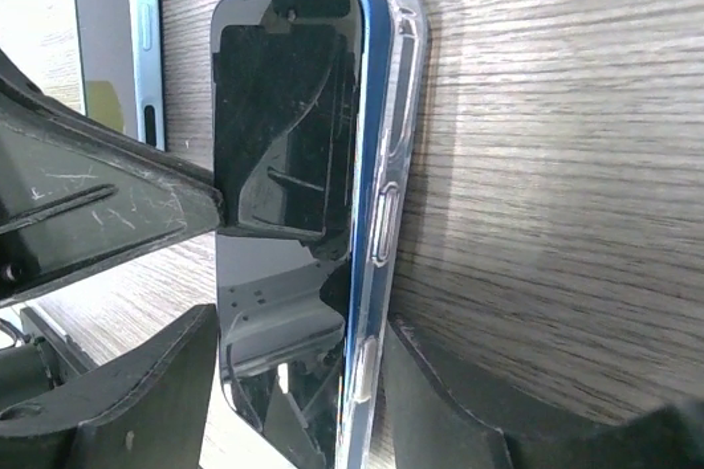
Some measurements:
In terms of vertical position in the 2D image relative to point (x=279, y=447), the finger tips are further up.
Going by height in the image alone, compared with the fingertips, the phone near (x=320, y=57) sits higher.
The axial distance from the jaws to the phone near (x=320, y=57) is 4 cm.
